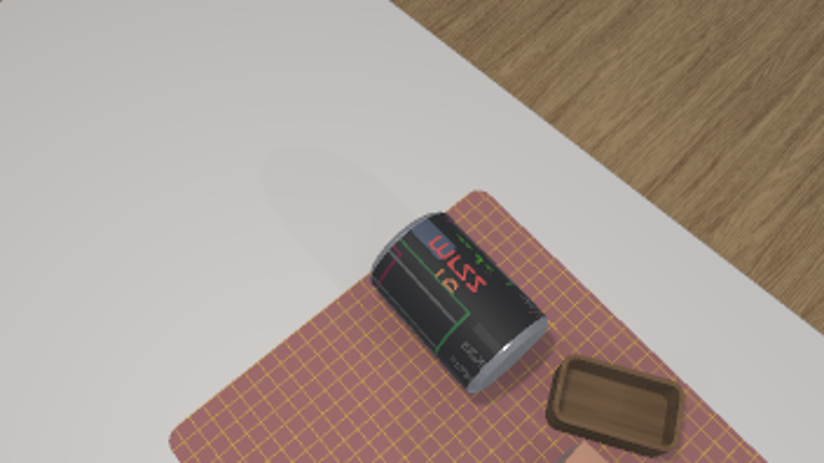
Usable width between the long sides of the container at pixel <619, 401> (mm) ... 42 mm
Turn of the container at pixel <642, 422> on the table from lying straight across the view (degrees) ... 16°
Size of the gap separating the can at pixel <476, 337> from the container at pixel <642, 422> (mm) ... 22 mm
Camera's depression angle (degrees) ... 65°
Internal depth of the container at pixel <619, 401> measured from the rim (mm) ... 26 mm
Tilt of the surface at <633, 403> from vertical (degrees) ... 90°
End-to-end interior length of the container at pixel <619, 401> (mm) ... 77 mm
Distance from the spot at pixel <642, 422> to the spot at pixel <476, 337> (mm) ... 143 mm
